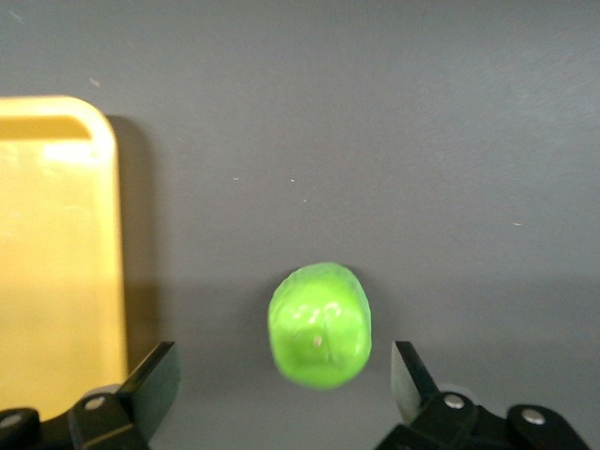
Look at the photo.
What's the depth of the apple @ 319,323 in this frame?
=> roughly 8 inches
The surface at 164,347 or the surface at 354,155, farther from camera?
=> the surface at 354,155
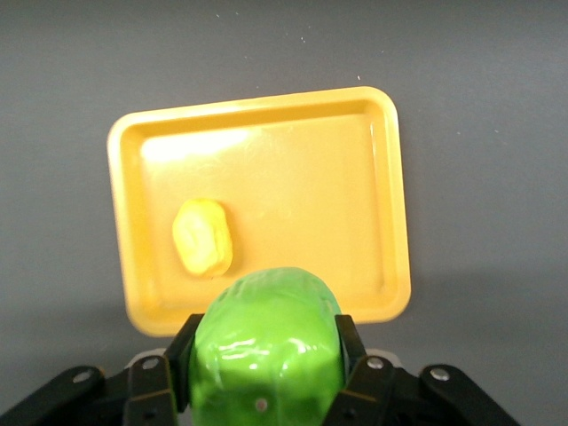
What's the depth of the surface at 445,34 in this frame?
=> roughly 16 inches
The apple @ 266,341 or the tray @ 355,169, farther from camera?
=> the tray
